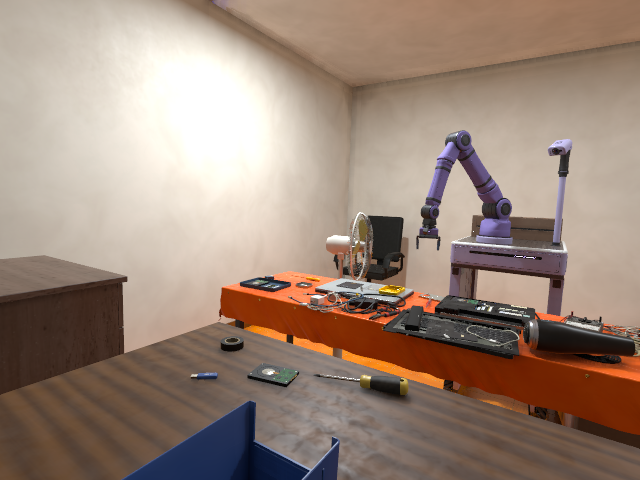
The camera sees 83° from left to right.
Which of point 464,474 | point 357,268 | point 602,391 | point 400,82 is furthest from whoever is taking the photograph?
point 400,82

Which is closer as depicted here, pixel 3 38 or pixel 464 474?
pixel 464 474

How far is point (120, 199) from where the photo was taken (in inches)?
88.24

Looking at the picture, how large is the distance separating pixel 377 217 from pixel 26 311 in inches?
134.46

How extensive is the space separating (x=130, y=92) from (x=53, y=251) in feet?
3.44

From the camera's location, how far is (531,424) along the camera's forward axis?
0.69 metres

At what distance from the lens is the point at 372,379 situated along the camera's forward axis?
31.17 inches

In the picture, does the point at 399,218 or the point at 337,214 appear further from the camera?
the point at 337,214

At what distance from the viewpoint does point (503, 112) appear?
3.65 meters

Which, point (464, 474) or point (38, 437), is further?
point (38, 437)

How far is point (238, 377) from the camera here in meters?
0.83

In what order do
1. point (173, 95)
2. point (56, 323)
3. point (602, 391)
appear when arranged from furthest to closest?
point (173, 95), point (56, 323), point (602, 391)

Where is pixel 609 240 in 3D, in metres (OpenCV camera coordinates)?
(2.614, 0.005, 3.264)

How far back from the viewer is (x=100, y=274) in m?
1.35

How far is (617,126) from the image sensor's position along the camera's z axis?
3.18 metres

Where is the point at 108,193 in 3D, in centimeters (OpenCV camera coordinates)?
(-127.4, -28.0, 217.8)

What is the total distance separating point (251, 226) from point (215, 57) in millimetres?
1368

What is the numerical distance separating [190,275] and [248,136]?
127.1 centimetres

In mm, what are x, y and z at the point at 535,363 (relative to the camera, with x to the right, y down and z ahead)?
(593, 340, 996)

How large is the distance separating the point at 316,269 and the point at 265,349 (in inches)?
126.26

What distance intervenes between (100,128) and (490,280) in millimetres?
3693

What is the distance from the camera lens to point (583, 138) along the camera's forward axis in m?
3.31

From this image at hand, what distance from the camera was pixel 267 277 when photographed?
1841 mm
